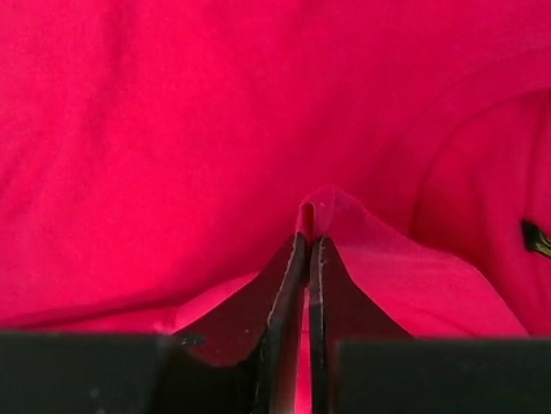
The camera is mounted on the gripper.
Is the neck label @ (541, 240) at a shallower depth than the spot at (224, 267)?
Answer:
yes
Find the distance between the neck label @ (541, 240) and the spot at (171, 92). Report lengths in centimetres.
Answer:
19.1 centimetres or so.
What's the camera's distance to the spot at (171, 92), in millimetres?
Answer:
I'd say 259 millimetres.
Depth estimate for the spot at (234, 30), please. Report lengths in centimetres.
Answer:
23.6 centimetres, roughly.
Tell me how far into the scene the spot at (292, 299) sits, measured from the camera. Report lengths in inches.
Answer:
It's roughly 3.9 inches from the lens.
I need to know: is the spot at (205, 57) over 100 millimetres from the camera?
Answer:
yes
